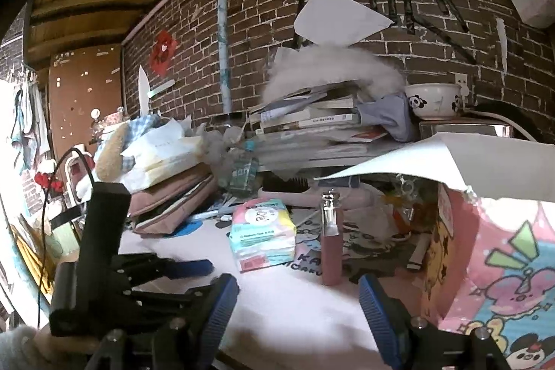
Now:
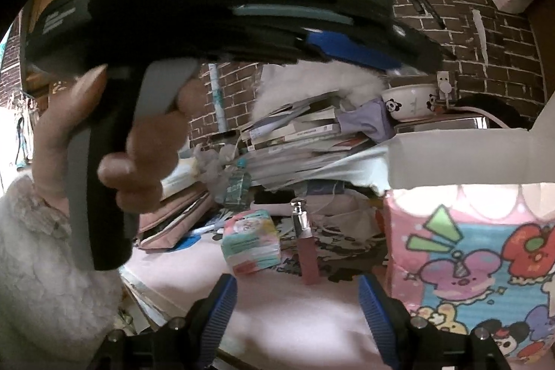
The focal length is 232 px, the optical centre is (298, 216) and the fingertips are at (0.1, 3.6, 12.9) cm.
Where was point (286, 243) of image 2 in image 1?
[300, 237]
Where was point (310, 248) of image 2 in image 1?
[336, 246]
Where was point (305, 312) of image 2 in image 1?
[318, 314]
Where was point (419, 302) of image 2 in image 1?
[472, 316]
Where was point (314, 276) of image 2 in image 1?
[336, 276]
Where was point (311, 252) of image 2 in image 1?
[336, 250]
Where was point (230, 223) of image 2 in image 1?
[240, 211]
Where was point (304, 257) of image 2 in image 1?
[328, 256]
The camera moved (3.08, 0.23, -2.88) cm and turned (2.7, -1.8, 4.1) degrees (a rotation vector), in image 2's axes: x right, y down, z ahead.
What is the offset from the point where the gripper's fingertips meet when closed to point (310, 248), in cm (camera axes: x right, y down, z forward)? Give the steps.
Same point in image 1: (336, 246)
Lens distortion: small
Corrected for the turn = (336, 246) rotated by (-2.7, 1.8, -4.1) degrees = (346, 254)
Parallax in x = 346 - 310 = 36 px
Pixels from centre = 346 - 298 = 48 px
Depth = (focal length × move right - pixels from centre × move ahead) / parallax = (232 × 3.08 - 48 × (-2.88)) / 36 = (714.56 - (-138.24)) / 36 = 852.8 / 36 = 23.7 cm
Right of the camera = (x - centre x) × depth / focal length = (310 - 298) × 23.7 / 232 = 1.2 cm
Down from the camera = (y - centre y) × depth / focal length = (248 - 216) × 23.7 / 232 = 3.3 cm
From the fingertips = (right, down, depth) - fingertips = (1.2, 3.3, 23.7) - (0.1, 3.6, 12.9) = (1.1, -0.3, 10.8) cm
Would closing now pinch that exact spot? no
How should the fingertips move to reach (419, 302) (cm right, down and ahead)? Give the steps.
Same point in image 1: (472, 316)
Lens distortion: too large to triangulate
Depth ≈ 11.1 cm
Right of the camera ≈ 6.8 cm
Down from the camera ≈ 4.8 cm
From the fingertips = (right, down, depth) - fingertips = (6.8, 4.8, 11.1) - (0.1, 3.6, 12.9) = (6.7, 1.2, -1.8) cm
Would closing now pinch that exact spot? no
